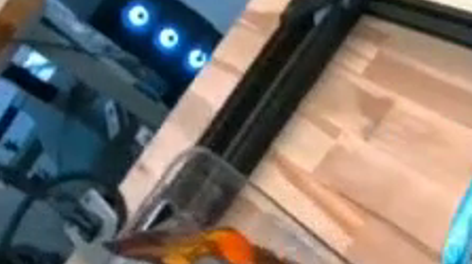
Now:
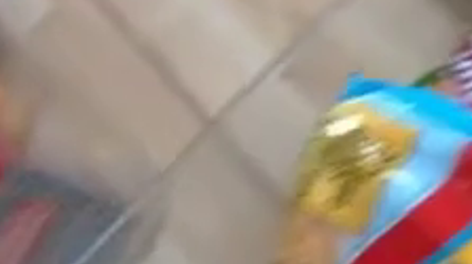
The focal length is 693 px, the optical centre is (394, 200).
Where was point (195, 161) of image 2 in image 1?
out of view
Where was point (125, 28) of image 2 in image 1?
[417, 243]
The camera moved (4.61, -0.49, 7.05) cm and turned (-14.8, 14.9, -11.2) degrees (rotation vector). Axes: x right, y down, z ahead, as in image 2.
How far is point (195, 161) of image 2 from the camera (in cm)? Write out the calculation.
Same point in image 1: out of view, so can't triangulate
Depth by eye ≈ 32.2 cm
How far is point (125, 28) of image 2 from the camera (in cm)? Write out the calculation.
Same point in image 1: (417, 243)
Lens distortion: small
Corrected for the turn = (417, 243) rotated by (14.8, -14.9, 11.2) degrees = (242, 47)
Parallax in x = 242 - 125 = 117 px
Pixels from centre = 242 - 394 = -152 px
Depth = (focal length * move right - pixels from centre * move ahead) / parallax = (693 * 4.61 - (-152) * 7.05) / 117 = (3194.73 - (-1071.6)) / 117 = 4266.33 / 117 = 36.5 cm
